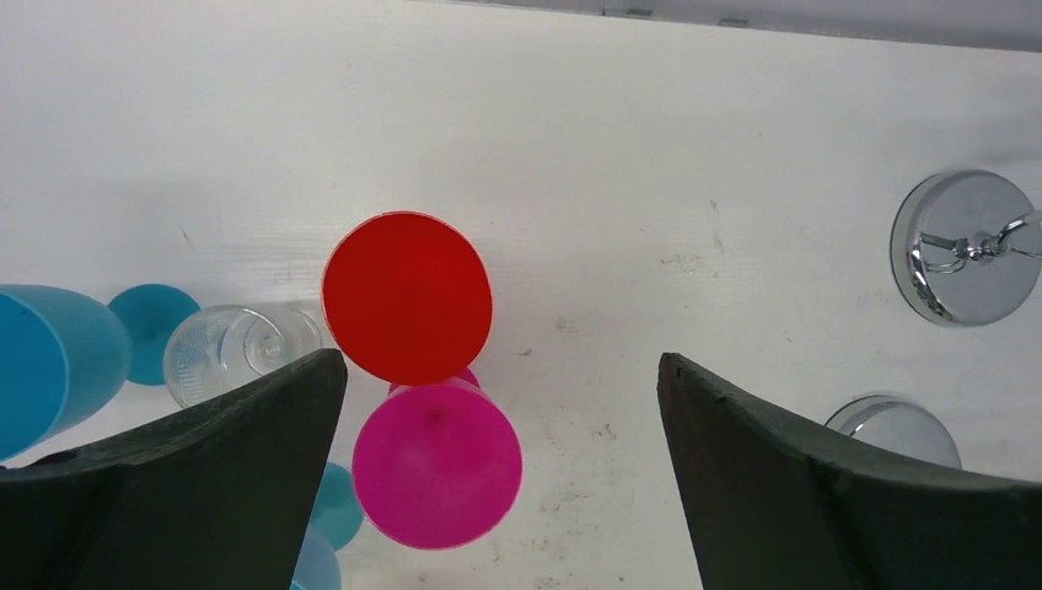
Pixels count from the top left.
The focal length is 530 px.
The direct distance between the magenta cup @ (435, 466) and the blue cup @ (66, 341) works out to 17.8 cm.
